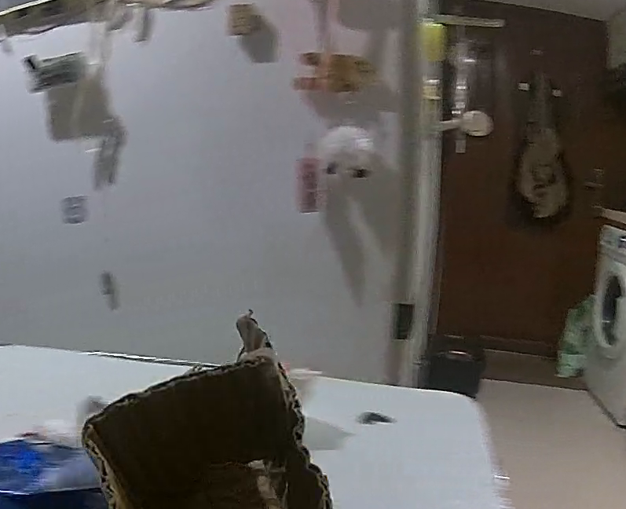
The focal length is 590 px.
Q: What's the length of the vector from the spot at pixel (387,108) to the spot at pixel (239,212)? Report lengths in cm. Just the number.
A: 34.2
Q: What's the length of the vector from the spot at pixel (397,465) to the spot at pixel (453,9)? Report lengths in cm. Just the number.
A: 301.4
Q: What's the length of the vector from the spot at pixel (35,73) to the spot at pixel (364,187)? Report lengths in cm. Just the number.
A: 69.8
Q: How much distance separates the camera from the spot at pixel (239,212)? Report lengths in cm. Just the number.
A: 112.3
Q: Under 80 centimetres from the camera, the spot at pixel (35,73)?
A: no
